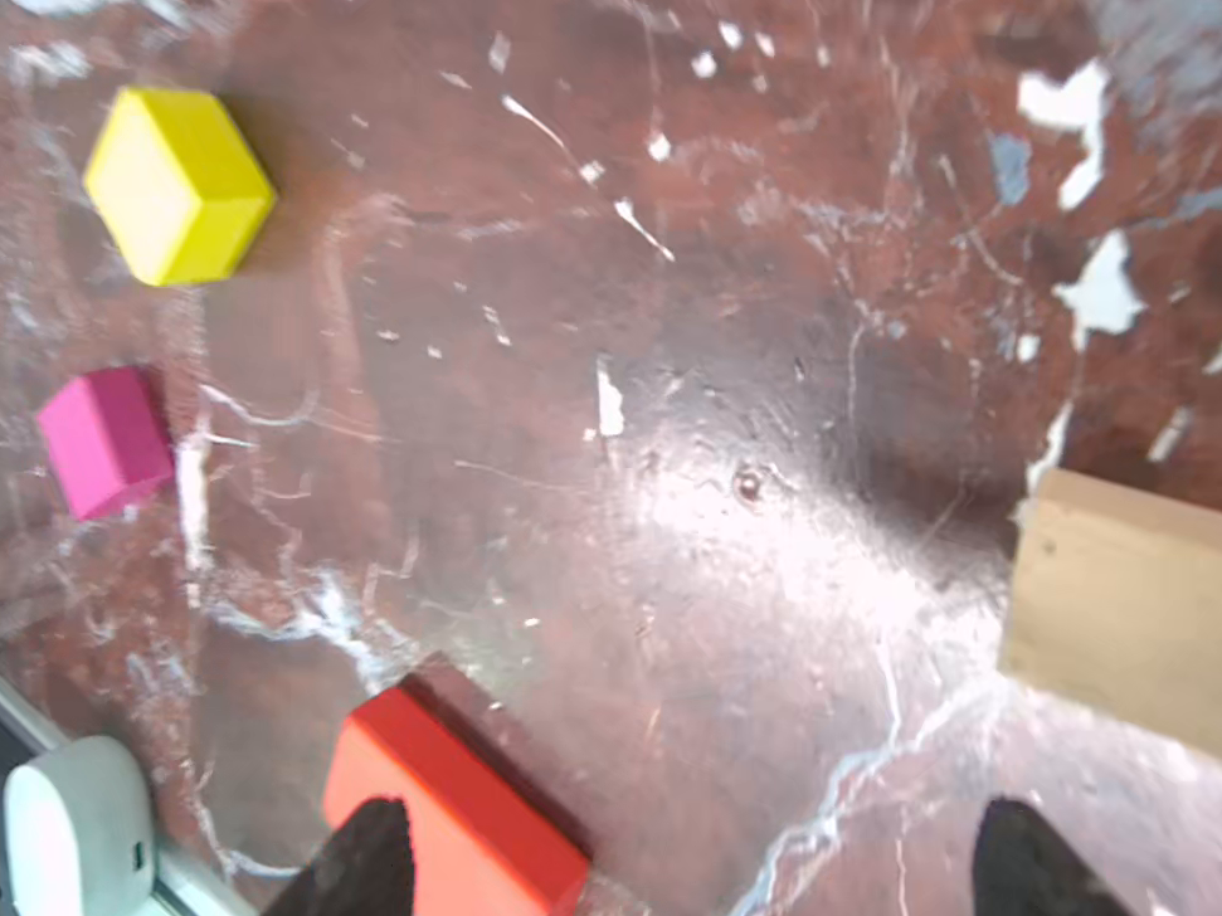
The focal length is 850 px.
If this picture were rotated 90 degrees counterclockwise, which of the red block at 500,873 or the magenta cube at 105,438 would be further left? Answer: The magenta cube
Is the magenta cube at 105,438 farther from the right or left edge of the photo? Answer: Right
